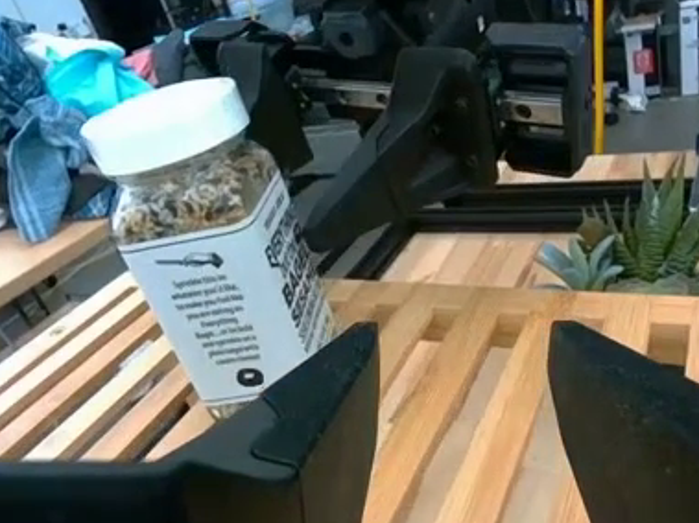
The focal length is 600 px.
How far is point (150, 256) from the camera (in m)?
0.172
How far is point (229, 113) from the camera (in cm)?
17.0
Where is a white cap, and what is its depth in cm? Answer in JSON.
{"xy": [177, 120], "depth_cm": 15.9}
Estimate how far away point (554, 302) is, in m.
0.224
